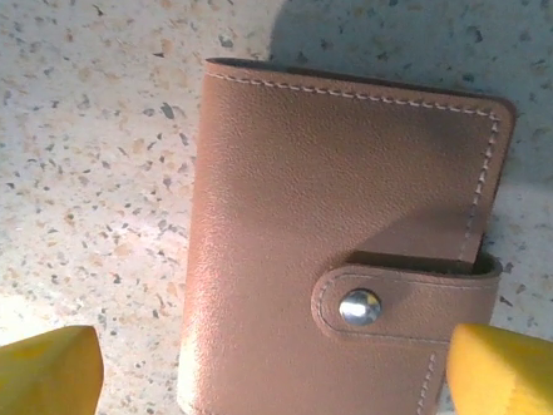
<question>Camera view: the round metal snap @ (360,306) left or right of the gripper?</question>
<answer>right</answer>
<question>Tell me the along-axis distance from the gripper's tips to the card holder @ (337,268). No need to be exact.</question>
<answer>3 centimetres</answer>
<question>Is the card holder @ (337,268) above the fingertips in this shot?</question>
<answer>yes</answer>
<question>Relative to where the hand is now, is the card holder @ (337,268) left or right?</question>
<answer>right</answer>
